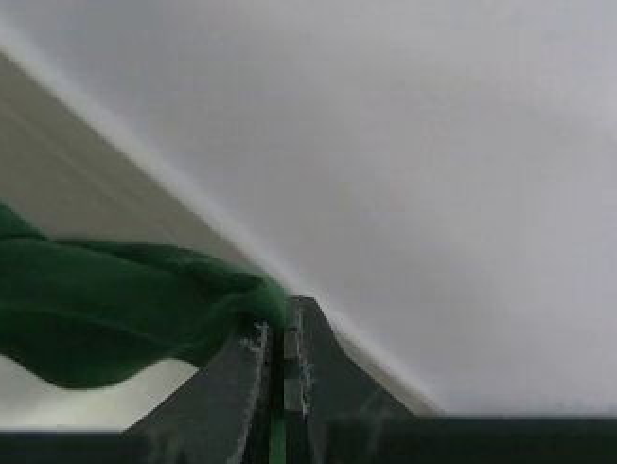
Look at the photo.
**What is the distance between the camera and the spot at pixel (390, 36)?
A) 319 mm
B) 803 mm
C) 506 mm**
C) 506 mm

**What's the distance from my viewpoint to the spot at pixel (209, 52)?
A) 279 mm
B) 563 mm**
B) 563 mm

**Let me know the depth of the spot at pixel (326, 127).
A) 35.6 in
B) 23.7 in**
B) 23.7 in

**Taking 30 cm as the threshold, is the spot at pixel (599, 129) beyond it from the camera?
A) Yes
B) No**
A) Yes

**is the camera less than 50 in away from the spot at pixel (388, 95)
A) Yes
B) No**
A) Yes

